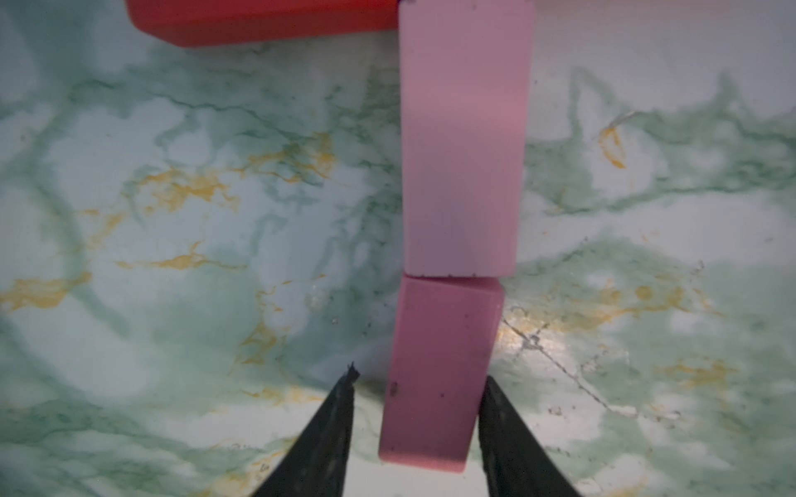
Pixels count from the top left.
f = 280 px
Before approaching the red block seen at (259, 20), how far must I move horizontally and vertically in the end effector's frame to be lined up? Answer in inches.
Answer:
1.4 in to the left, 4.0 in up
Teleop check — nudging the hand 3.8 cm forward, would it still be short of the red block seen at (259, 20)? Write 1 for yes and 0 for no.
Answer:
0
